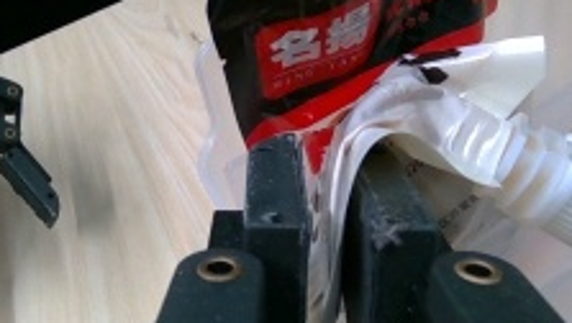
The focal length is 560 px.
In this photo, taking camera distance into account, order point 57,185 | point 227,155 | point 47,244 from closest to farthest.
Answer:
point 227,155 → point 47,244 → point 57,185

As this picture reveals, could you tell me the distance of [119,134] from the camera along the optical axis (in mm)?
352

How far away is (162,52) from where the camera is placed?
412 millimetres

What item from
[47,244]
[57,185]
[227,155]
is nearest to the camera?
[227,155]

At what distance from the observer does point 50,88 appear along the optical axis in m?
0.414

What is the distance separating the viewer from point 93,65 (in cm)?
42.3

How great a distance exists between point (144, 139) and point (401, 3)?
0.206 meters

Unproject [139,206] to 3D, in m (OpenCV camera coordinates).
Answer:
(-0.080, 0.024, 0.302)

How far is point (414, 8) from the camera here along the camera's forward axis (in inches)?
7.54

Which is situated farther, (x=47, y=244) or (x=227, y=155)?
(x=47, y=244)

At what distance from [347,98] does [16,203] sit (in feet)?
0.757

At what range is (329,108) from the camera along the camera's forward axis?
192 mm

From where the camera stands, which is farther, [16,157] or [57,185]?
[57,185]

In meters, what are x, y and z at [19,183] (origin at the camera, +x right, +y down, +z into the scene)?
(-0.126, 0.010, 0.259)

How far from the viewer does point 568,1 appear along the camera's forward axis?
0.200 metres

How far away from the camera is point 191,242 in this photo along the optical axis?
275 millimetres

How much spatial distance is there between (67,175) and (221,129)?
0.141 metres

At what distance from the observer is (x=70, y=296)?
10.54 inches

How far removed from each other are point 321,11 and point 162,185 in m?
0.179

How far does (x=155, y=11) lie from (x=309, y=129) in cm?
32.1

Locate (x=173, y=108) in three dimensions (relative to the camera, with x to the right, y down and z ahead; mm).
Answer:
(-73, -34, 358)

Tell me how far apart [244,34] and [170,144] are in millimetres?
191

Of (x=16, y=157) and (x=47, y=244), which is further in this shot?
(x=47, y=244)
